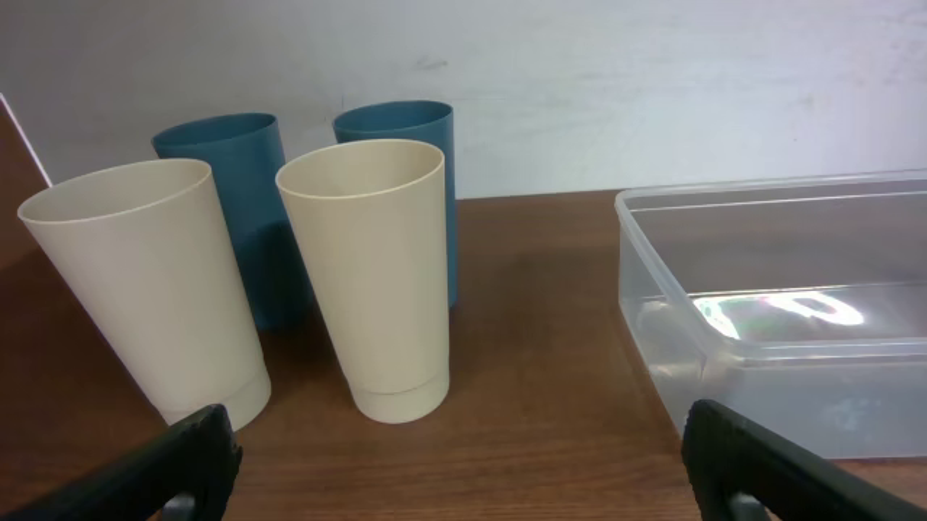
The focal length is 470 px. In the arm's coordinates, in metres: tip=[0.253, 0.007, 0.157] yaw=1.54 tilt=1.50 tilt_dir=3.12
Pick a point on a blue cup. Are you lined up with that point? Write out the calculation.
Blue cup: pixel (233, 142)
Where the gripper would land if it went straight down: below the image
Error right in the image ≈ -0.162 m
Error up in the image ≈ 0.257 m
Image right, in the arm's axes = (cos(yaw), sin(yaw)) = (cos(1.54), sin(1.54)) = (0.031, 1.000)
Image up, in the arm's axes = (-sin(yaw), cos(yaw)) = (-1.000, 0.031)
Move = error right × image right + error up × image up = -0.162 × (0.031, 1.000) + 0.257 × (-1.000, 0.031) = (-0.262, -0.154) m
Target = tip + move = (0.253, 0.007) + (-0.262, -0.154) = (-0.009, -0.147) m
Length of the move = √((-0.262)² + (-0.154)²) = 0.304 m
Lined up (within 0.02 m)? 0.304 ≥ 0.02, so no
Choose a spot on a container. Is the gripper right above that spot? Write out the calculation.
Container: pixel (774, 275)
Where the gripper would land if it went straight down: below the image
Error right in the image ≈ 0.248 m
Error up in the image ≈ 0.267 m
Image right, in the arm's axes = (cos(yaw), sin(yaw)) = (cos(1.54), sin(1.54)) = (0.031, 1.000)
Image up, in the arm's axes = (-sin(yaw), cos(yaw)) = (-1.000, 0.031)
Move = error right × image right + error up × image up = 0.248 × (0.031, 1.000) + 0.267 × (-1.000, 0.031) = (-0.259, 0.256) m
Target = tip + move = (0.253, 0.007) + (-0.259, 0.256) = (-0.006, 0.263) m
Length of the move = √((-0.259)² + 0.256²) = 0.364 m
Lined up (within 0.02 m)? 0.364 ≥ 0.02, so no
